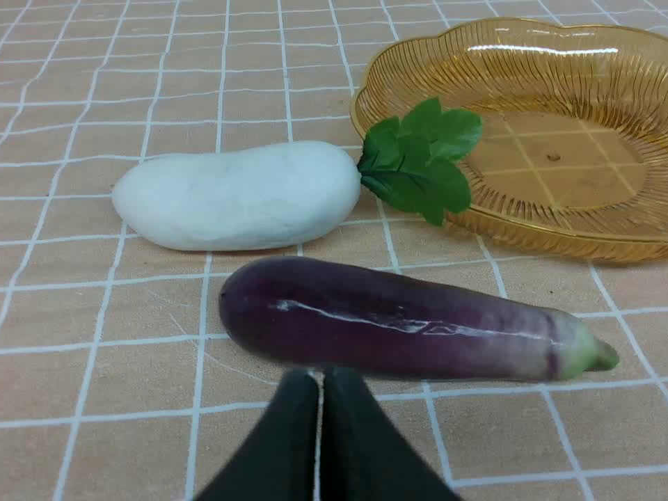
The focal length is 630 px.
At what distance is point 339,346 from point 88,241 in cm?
16.5

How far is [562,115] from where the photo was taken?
0.436m

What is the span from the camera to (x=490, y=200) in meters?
0.365

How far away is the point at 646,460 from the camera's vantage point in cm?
24.4

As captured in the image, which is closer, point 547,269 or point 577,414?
point 577,414

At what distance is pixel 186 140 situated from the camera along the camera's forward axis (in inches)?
16.06

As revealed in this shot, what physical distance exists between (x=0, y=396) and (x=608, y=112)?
0.396 metres

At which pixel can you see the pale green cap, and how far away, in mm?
[578,350], 258 mm

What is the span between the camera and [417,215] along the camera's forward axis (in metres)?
0.353

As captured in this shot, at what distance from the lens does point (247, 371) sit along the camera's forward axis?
0.885 feet

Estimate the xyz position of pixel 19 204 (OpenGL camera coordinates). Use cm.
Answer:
(-18.0, 2.6, -35.6)

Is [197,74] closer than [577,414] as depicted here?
No

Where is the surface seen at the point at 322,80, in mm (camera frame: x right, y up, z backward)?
(-9, 128, -473)

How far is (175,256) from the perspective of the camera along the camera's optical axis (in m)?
0.324

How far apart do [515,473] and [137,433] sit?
14.7 centimetres

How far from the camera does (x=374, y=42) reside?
1.717 feet

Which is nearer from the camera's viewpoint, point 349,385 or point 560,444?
point 349,385

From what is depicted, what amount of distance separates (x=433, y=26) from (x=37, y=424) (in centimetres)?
45.0
